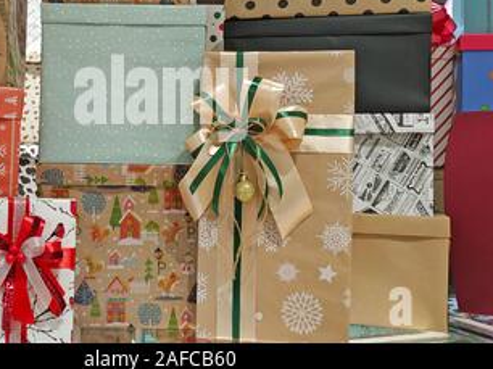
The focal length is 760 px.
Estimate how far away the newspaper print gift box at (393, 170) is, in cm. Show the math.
Endpoints: (393, 113), (393, 215)
True span ~ 15.3 cm
Span in the image = 215 - 113 = 102 px
Distance from the camera = focal length * true span / span in the image = 760 * 15.3 / 102 = 114.0 cm
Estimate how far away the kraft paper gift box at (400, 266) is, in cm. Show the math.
Endpoints: (400, 215), (400, 330)
True span ~ 16.6 cm
Span in the image = 330 - 215 = 115 px
Distance from the camera = focal length * true span / span in the image = 760 * 16.6 / 115 = 109.7 cm
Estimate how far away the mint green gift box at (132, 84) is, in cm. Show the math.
Endpoints: (41, 83), (198, 83)
True span ~ 23.3 cm
Span in the image = 198 - 41 = 157 px
Distance from the camera = focal length * true span / span in the image = 760 * 23.3 / 157 = 112.8 cm
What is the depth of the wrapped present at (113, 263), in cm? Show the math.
Endpoints: (116, 164), (116, 341)
True span ~ 25.7 cm
Span in the image = 341 - 164 = 177 px
Distance from the camera = focal length * true span / span in the image = 760 * 25.7 / 177 = 110.4 cm
